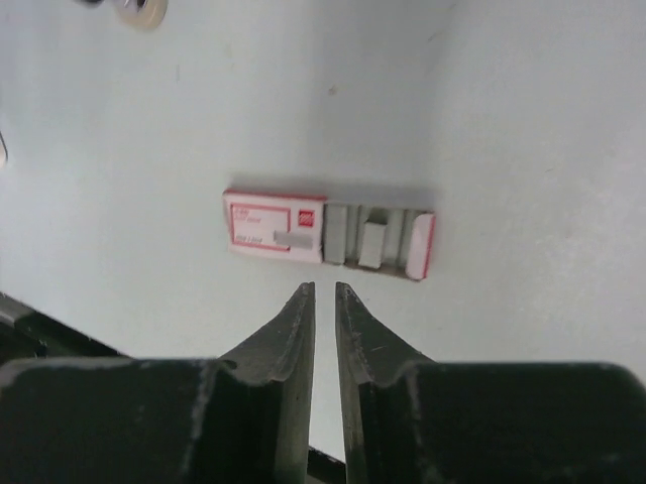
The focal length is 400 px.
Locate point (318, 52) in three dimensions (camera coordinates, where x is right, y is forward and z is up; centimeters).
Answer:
(-0.5, 21.2, 10.4)

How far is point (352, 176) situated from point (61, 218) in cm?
24.7

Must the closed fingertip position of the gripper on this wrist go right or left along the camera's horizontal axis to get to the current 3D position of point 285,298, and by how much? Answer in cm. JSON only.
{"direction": "left", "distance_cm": 2.7}

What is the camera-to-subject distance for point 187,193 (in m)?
0.266

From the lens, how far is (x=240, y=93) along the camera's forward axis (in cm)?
23.3

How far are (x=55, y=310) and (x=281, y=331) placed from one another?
13.68 inches

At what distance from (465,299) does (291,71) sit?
161 mm

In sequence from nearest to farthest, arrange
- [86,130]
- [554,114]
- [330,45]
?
[554,114]
[330,45]
[86,130]

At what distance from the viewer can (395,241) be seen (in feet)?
0.735

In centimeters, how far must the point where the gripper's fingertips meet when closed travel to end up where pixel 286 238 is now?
9.2

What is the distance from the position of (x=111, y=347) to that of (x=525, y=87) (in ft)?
1.176

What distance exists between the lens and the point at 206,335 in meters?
0.295

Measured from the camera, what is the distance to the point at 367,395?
4.4cm

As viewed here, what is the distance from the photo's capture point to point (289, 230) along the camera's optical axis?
234 millimetres

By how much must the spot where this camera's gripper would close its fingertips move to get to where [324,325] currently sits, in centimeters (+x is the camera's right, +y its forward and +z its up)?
(-0.1, 10.8, -3.5)

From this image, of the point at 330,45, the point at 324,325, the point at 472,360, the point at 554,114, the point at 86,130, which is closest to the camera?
the point at 554,114

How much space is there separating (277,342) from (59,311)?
34.8 cm

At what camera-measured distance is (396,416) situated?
0.042m

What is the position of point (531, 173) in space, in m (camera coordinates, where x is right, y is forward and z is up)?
(0.100, 0.192, 0.035)

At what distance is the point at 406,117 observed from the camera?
0.205 meters

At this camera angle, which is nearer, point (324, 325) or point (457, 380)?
point (457, 380)

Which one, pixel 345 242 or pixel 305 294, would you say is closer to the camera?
pixel 305 294

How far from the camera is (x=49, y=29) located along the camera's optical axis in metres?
0.269

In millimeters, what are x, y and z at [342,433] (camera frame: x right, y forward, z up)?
(11, 278, -133)

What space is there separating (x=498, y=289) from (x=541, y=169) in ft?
0.217

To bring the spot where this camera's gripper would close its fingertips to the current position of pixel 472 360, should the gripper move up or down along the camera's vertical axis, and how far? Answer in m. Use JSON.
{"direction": "down", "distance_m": 0.053}
